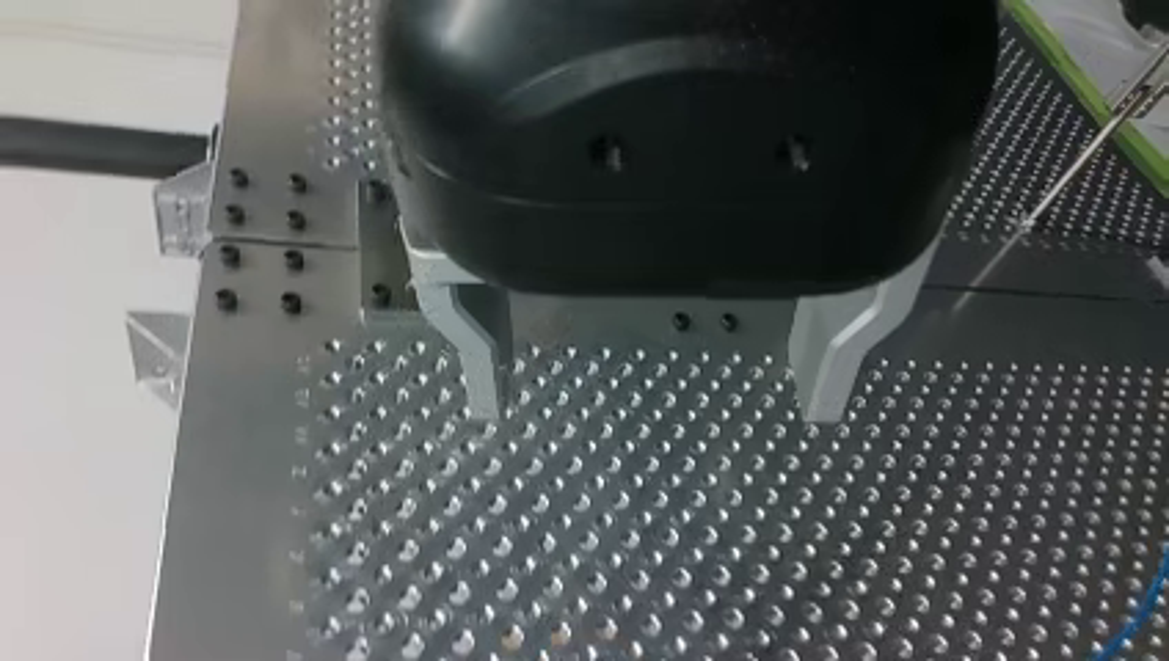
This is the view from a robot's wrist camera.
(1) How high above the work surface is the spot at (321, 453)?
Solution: 0 mm
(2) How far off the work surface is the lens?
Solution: 329 mm
